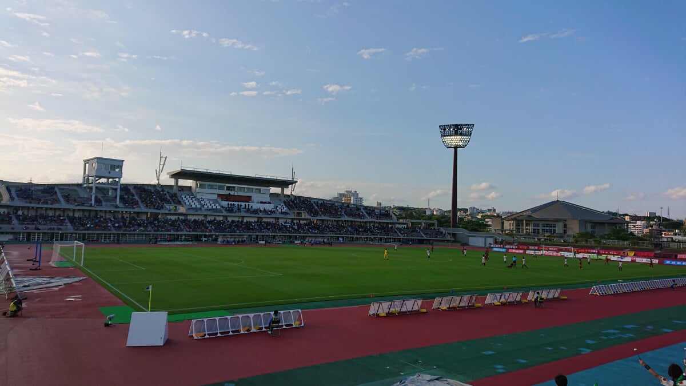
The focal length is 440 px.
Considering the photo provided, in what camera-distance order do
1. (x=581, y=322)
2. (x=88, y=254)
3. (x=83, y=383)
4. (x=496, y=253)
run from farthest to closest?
(x=496, y=253), (x=88, y=254), (x=581, y=322), (x=83, y=383)

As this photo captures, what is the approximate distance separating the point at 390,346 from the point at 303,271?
22.2 meters

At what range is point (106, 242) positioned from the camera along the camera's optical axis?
216ft

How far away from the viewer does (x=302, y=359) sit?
47.4 ft

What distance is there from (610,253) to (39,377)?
242 ft

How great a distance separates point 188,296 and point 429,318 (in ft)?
43.9

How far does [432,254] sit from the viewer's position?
6625 cm

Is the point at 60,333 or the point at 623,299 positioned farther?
the point at 623,299

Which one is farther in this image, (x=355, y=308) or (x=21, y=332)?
(x=355, y=308)

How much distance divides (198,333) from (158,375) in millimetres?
3924

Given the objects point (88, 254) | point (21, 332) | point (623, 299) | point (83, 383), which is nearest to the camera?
point (83, 383)

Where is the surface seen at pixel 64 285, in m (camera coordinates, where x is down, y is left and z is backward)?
(5.77, 17.44, -27.33)

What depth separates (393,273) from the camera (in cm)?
3903

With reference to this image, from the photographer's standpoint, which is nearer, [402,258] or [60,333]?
[60,333]

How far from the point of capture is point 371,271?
39.3 meters

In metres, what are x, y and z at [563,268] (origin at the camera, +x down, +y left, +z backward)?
(8.35, -24.40, -48.25)

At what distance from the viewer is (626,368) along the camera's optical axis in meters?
14.4

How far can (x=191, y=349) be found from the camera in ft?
49.8

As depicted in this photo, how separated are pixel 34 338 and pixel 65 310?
5074mm

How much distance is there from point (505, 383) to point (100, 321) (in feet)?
53.0

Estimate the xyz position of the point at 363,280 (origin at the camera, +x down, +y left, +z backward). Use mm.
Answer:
(6698, -1554, -33375)

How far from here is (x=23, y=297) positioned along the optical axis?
2264 centimetres

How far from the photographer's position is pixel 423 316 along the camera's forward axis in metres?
21.4
